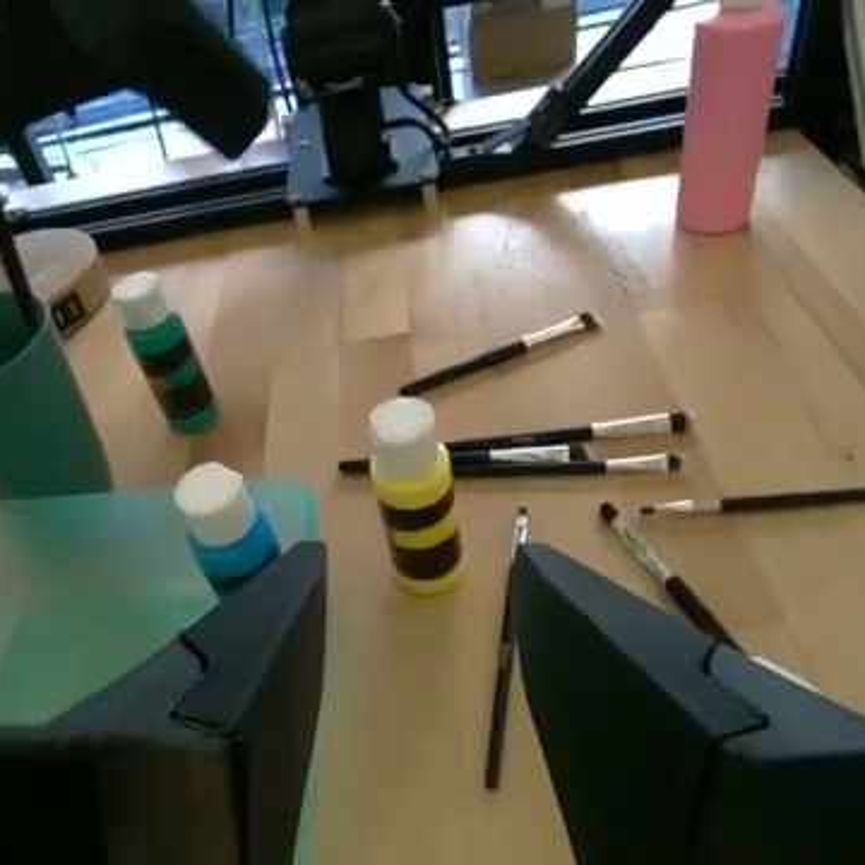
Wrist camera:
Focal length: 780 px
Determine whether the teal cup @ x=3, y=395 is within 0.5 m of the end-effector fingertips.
yes
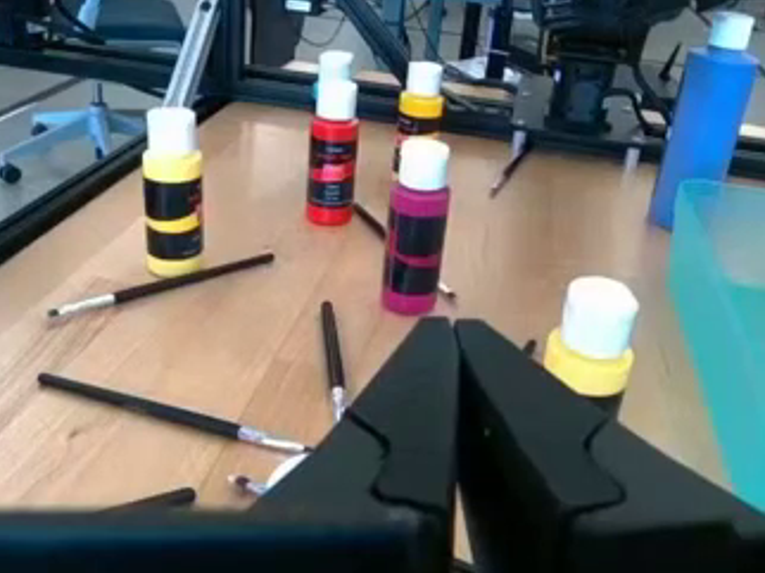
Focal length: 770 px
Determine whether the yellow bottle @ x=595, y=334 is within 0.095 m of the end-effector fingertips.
no
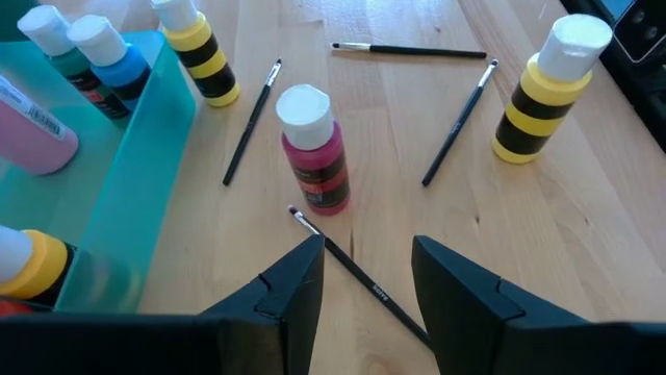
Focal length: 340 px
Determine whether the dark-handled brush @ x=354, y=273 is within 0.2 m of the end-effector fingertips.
yes
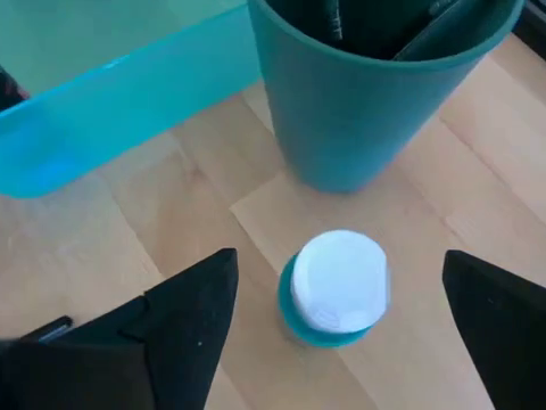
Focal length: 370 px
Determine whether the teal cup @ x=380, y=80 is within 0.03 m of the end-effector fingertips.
no
